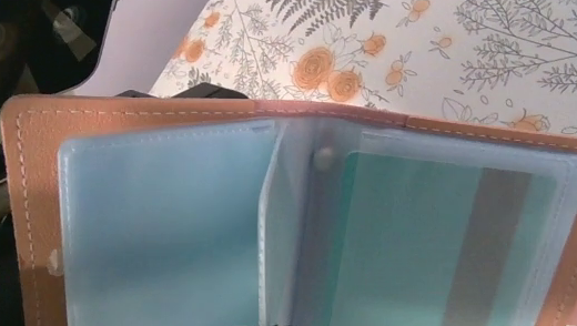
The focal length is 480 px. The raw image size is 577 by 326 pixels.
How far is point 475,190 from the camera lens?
11.0 cm

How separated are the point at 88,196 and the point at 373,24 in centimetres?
33.5

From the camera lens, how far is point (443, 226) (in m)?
0.113

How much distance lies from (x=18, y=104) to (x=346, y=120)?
0.245 ft

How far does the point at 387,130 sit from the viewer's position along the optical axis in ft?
0.375

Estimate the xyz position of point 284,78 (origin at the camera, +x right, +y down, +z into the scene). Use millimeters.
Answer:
(-4, -76, 433)

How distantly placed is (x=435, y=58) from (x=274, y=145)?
27.6cm

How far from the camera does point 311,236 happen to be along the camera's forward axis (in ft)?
0.384

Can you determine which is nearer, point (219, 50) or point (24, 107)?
point (24, 107)

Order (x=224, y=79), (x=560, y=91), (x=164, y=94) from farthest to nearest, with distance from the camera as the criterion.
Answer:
(x=164, y=94) → (x=224, y=79) → (x=560, y=91)

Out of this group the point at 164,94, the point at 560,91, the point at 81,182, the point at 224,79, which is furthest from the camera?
the point at 164,94

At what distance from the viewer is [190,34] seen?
0.550m

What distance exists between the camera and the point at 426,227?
0.113 meters

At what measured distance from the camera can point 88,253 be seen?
0.104 m

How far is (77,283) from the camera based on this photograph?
10.5cm

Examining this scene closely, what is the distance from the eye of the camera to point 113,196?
0.335ft

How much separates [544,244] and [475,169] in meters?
0.024

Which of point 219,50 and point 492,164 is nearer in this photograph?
point 492,164

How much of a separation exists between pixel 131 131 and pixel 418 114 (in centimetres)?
27.1

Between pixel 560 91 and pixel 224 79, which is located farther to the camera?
pixel 224 79

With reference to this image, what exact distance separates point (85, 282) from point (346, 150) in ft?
0.222

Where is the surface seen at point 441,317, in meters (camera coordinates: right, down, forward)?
(0.038, 0.038, 0.118)

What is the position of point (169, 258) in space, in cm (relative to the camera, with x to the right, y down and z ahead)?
(-2.7, 2.2, 10.7)
